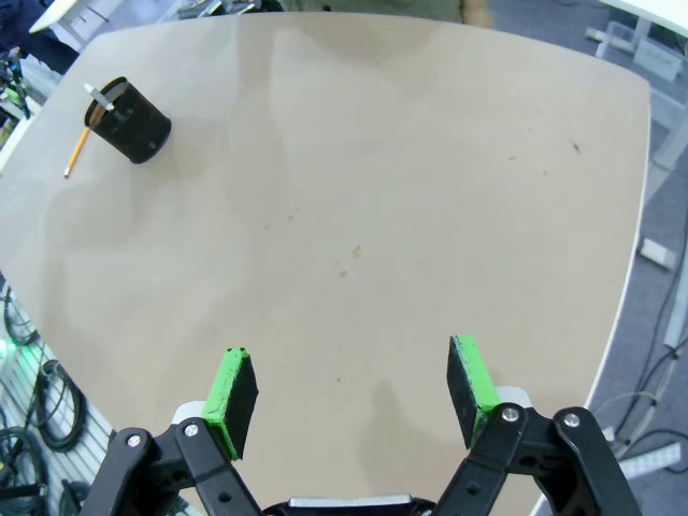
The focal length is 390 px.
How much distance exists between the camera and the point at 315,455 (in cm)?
29.0

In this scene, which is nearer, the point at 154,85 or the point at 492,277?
the point at 492,277

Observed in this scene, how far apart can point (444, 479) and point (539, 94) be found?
36.4 centimetres

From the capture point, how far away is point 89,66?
0.692 metres

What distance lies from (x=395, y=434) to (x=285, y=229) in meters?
0.209

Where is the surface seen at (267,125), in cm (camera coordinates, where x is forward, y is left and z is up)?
(42.0, 8.9, 16.0)

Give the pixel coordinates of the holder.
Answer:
(130, 120)

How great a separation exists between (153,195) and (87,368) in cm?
23.1

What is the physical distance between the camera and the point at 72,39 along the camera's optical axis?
2557mm

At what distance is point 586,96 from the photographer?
1.039ft

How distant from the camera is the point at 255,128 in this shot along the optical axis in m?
0.424

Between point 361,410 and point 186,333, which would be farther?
point 186,333

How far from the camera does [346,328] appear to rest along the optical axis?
12.49 inches

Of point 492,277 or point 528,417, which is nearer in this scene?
point 528,417

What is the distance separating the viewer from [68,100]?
2.187ft

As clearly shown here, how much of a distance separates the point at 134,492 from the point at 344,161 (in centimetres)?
34.1

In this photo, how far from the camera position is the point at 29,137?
694 millimetres

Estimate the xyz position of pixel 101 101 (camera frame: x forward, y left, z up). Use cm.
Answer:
(40.0, 31.1, 21.0)
